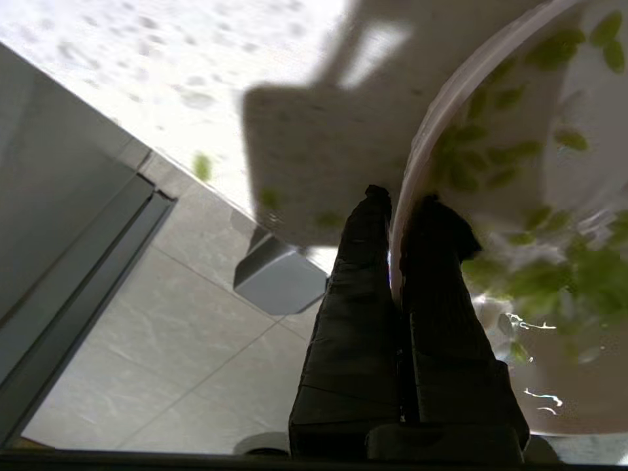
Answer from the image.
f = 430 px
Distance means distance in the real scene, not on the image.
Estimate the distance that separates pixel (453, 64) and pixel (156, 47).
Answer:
About 81 millimeters.
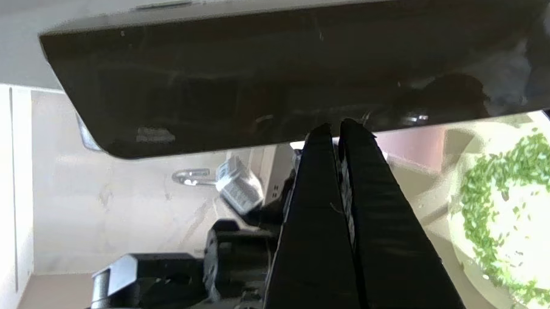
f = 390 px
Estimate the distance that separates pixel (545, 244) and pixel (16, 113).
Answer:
About 1267 millimeters.
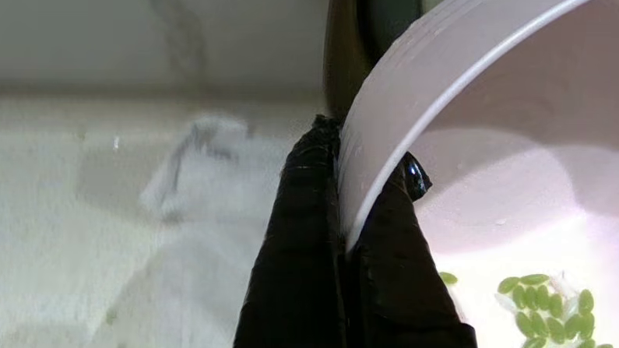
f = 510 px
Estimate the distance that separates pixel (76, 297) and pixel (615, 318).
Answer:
About 360 millimeters.
